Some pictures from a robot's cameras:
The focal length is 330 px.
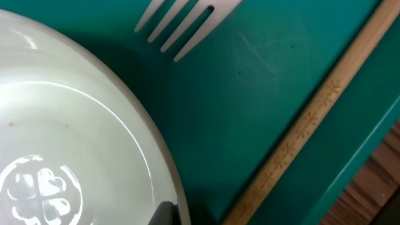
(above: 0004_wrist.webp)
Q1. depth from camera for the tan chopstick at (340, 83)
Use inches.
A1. 4.6 inches.

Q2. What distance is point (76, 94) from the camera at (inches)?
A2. 4.2 inches.

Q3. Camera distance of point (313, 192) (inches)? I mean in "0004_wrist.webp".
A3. 4.4 inches.

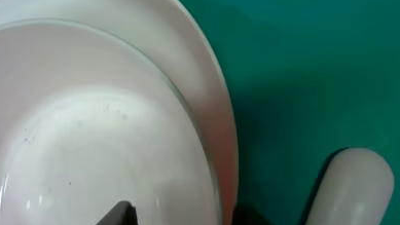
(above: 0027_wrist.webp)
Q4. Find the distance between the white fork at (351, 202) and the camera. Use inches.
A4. 4.6 inches.

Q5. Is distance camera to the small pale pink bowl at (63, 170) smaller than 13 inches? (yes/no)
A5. Yes.

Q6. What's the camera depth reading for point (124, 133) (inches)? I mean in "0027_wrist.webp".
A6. 5.2 inches.

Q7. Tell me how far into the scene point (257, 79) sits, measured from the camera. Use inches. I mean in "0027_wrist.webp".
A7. 5.3 inches.

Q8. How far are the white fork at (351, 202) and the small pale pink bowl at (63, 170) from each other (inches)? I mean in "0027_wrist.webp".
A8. 4.3 inches.

